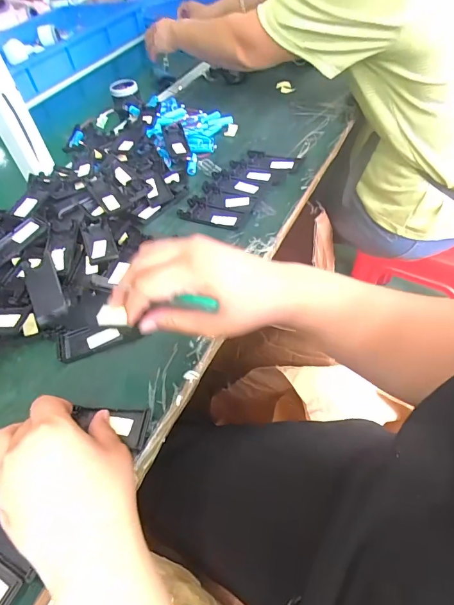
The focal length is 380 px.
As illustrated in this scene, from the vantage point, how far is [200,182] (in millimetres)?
625

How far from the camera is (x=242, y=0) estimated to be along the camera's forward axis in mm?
843

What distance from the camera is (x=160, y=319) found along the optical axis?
1.099 ft

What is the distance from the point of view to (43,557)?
24.7 cm

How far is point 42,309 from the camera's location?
0.453m

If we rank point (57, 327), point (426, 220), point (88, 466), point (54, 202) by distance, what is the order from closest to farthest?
point (88, 466) < point (57, 327) < point (54, 202) < point (426, 220)

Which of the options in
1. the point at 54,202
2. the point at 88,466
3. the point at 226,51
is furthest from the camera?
the point at 226,51

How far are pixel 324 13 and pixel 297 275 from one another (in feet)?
1.442

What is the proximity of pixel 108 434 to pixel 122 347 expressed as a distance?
11.7cm

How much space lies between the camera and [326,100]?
0.759m

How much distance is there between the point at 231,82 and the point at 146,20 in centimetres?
58.0

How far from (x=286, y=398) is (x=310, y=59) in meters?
0.616

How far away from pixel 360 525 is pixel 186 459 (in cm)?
25.3

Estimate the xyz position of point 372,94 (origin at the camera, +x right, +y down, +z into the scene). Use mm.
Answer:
(241, -345, 635)

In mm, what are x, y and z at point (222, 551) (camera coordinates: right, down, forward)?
(-6, 289, 445)

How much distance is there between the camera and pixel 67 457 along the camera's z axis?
0.264 metres

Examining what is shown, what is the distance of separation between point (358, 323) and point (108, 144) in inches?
21.46

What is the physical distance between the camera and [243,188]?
1.945 feet

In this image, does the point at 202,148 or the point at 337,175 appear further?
the point at 337,175

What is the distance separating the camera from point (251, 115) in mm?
733

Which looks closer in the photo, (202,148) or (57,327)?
(57,327)

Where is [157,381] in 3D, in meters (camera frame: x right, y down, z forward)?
(-0.072, 0.081, 0.394)

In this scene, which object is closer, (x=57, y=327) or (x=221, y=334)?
(x=221, y=334)
